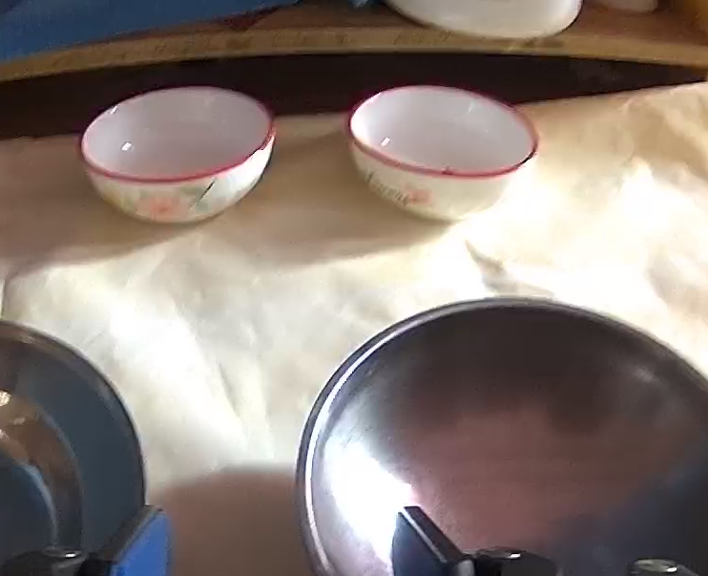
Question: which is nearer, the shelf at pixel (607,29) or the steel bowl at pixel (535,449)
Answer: The steel bowl.

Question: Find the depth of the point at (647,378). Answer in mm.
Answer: Around 191 millimetres.

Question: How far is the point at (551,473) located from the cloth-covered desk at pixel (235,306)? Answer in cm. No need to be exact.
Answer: Around 14 centimetres.

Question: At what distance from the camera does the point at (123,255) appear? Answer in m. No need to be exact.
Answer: Around 0.29 metres.

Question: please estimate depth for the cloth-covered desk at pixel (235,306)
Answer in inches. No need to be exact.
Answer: Around 11 inches.

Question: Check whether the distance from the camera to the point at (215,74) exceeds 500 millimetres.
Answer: No.

